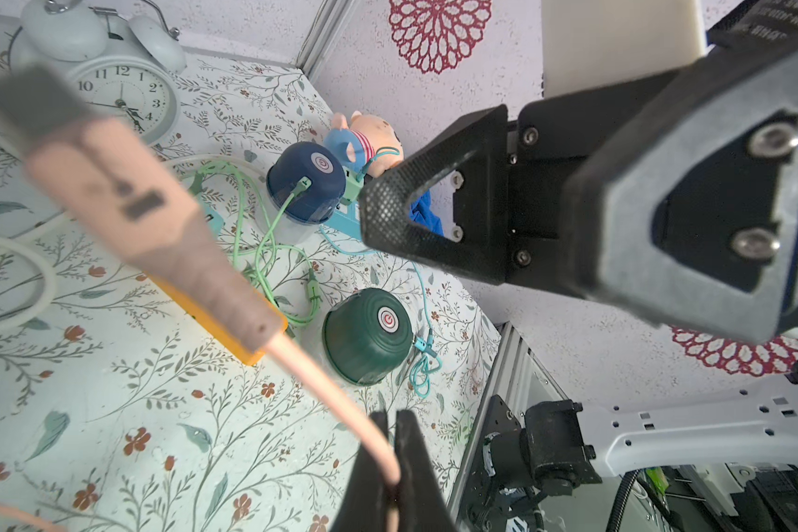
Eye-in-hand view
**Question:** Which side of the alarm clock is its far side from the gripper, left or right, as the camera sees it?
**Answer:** left

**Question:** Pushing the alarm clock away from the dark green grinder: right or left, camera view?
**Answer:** left

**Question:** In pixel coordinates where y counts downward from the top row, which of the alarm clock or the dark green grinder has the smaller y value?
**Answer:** the alarm clock

